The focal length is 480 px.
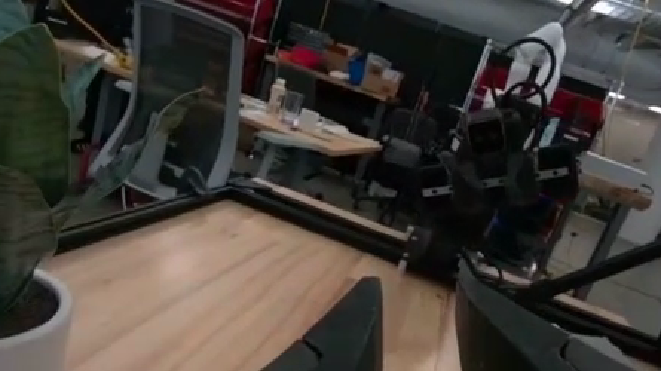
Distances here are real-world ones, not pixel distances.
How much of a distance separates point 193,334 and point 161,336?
2.7 centimetres

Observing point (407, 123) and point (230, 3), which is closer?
point (407, 123)

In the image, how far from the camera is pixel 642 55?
14.489 ft

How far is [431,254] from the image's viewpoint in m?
0.732

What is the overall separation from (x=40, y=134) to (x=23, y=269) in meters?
0.075

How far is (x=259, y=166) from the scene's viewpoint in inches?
83.47

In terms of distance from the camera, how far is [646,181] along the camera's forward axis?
2153mm

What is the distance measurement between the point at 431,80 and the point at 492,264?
402.7 cm

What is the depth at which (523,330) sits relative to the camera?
7.4 centimetres

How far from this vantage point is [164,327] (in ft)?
1.416

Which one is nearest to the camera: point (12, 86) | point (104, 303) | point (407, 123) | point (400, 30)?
point (12, 86)

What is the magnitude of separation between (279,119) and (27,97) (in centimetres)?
217.7

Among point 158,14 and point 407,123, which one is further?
point 407,123

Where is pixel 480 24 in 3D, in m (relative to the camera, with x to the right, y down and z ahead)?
(1.473, -1.570, 4.688)

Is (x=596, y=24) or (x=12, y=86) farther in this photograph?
(x=596, y=24)

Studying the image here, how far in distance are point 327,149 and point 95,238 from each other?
1.605m

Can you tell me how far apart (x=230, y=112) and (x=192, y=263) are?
122.8cm

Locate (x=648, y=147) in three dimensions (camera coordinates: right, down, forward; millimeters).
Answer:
(3030, -368, 4325)

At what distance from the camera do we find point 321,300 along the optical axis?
0.565m

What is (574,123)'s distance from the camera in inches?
132.82

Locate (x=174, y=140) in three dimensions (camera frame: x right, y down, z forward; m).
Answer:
(-0.581, -0.166, 1.892)

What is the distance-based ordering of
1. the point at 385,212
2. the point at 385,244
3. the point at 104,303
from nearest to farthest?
the point at 104,303 → the point at 385,244 → the point at 385,212

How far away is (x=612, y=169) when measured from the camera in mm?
2203
